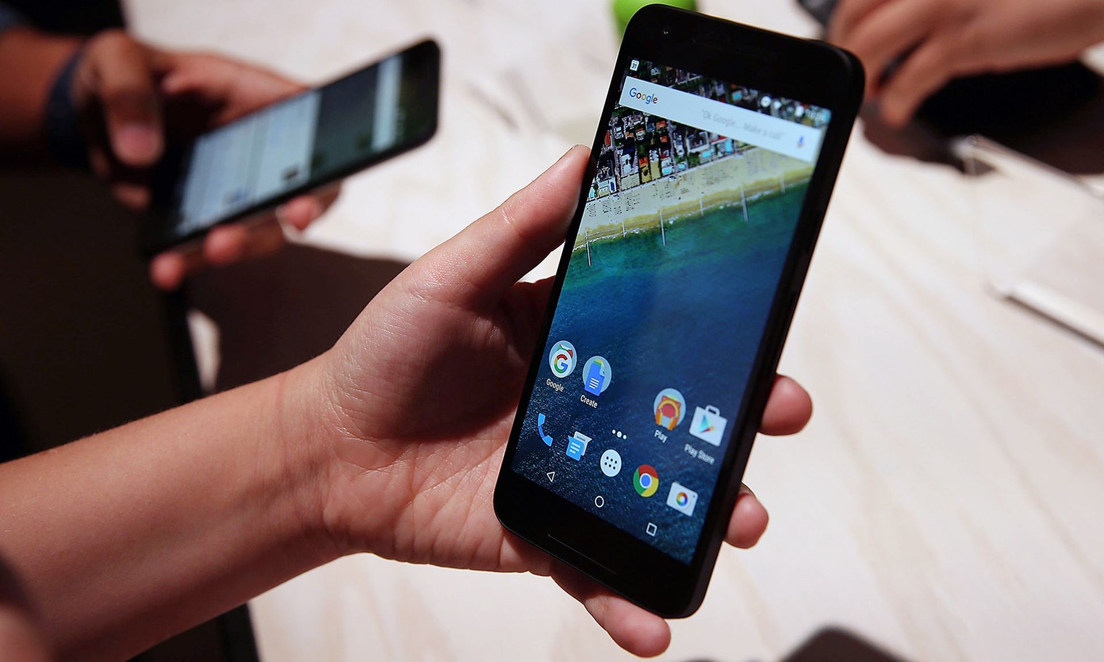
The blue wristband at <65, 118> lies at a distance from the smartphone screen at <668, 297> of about 308 mm.
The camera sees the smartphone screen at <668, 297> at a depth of 214 mm.
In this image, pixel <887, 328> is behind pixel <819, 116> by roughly 80 mm.
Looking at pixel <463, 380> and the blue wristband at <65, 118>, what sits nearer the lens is pixel <463, 380>.
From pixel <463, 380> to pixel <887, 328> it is 139 mm.
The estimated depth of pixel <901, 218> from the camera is 300 mm.
